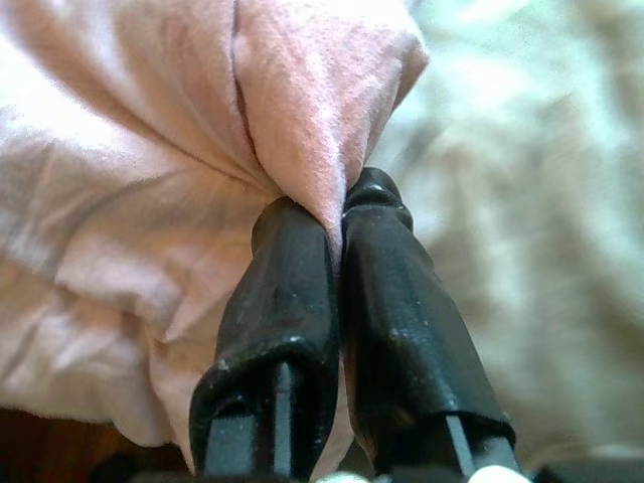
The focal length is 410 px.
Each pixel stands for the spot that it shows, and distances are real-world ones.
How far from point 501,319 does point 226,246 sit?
0.08 m

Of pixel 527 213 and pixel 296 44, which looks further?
pixel 527 213

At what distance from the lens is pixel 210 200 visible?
10.0 centimetres

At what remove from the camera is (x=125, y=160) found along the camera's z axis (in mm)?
96

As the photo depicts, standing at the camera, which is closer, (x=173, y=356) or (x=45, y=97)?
(x=45, y=97)

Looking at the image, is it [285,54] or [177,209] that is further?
[177,209]

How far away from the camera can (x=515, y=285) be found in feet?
0.36

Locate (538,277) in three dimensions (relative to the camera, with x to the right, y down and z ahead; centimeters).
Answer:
(6.1, 1.1, 11.0)

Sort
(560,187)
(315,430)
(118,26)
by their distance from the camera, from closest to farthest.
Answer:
1. (315,430)
2. (118,26)
3. (560,187)

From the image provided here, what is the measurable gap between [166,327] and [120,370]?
0.101 ft

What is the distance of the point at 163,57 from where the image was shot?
3.24 inches

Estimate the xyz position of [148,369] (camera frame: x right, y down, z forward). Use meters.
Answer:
(-0.055, 0.043, 0.130)

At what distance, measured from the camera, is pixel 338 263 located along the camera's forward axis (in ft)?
0.25

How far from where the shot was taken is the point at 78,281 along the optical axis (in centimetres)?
11.1

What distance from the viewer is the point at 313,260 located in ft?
0.21

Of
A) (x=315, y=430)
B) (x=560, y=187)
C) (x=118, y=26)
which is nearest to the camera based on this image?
(x=315, y=430)

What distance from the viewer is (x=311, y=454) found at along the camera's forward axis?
0.209 ft

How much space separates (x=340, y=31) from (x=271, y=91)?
0.02 meters

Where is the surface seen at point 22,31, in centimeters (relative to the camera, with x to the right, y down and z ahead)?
(-7.0, -4.9, 9.6)

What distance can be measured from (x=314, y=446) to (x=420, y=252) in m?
0.04

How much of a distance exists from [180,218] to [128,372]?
61 mm

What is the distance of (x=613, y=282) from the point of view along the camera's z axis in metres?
0.10

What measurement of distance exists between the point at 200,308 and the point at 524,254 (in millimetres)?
90
